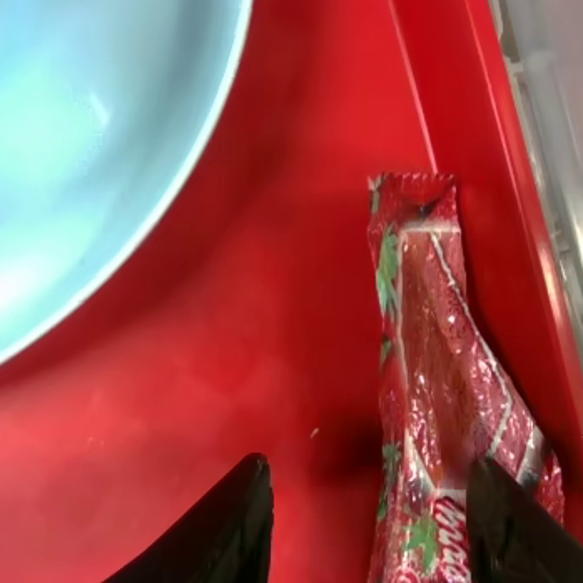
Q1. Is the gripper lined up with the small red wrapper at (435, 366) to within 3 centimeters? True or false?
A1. True.

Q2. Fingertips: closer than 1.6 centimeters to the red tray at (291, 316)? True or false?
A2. False.

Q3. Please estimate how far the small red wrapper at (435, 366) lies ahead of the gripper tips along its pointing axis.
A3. Approx. 1.0 inches.

